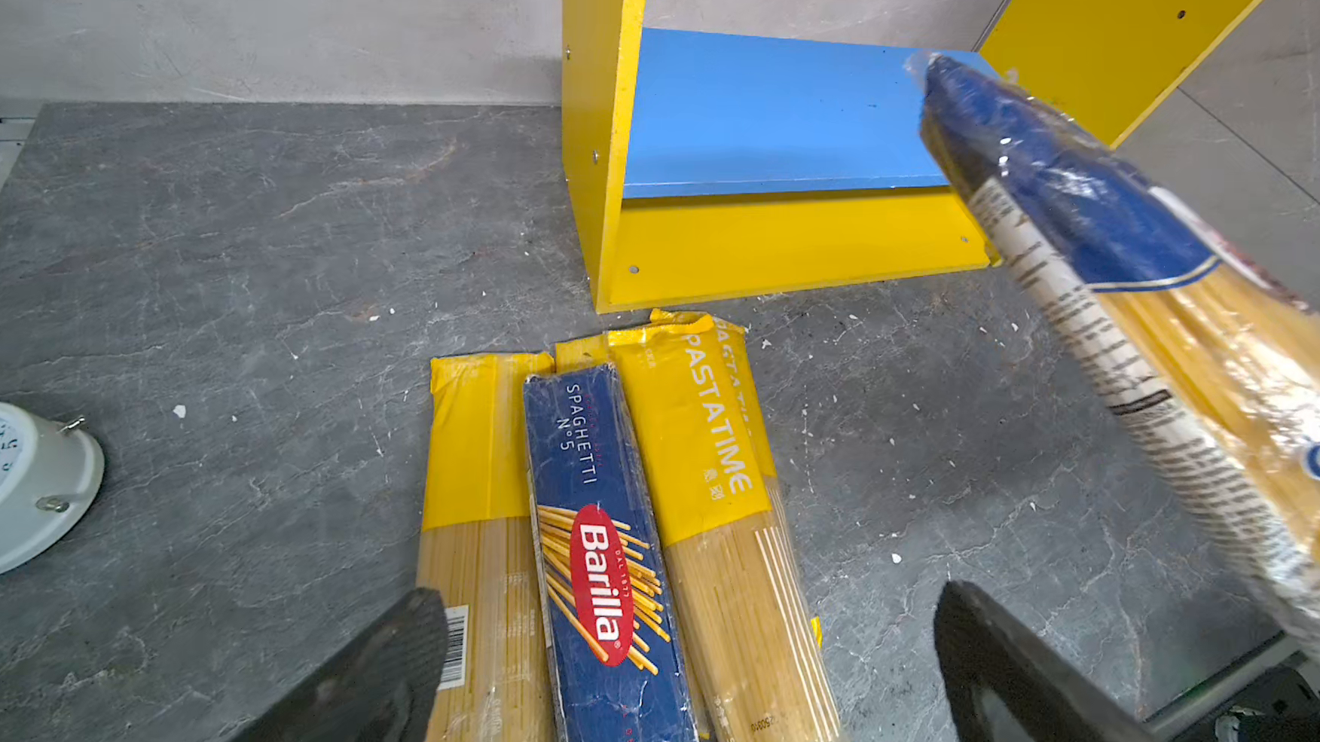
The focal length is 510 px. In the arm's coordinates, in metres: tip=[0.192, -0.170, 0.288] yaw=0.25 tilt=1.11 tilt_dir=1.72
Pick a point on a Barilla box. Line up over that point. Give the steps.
Barilla box: pixel (615, 661)
Spot straight below the gripper: (604, 695)
Gap right in the picture ≈ 0.005 m
Gap up in the picture ≈ 0.015 m
Picture right, in the arm's axes = (cos(yaw), sin(yaw)) = (cos(0.25), sin(0.25)) = (0.969, 0.247)
Picture up, in the arm's axes = (-sin(yaw), cos(yaw)) = (-0.247, 0.969)
Move = gap right × picture right + gap up × picture up = 0.005 × (0.969, 0.247) + 0.015 × (-0.247, 0.969) = (0.001, 0.016) m
Target = tip + move = (0.192, -0.170) + (0.001, 0.016) = (0.193, -0.154) m
Length of the move = √(0.001² + 0.016²) = 0.016 m
Already lined up (within 0.02 m)? 0.016 < 0.02, so yes
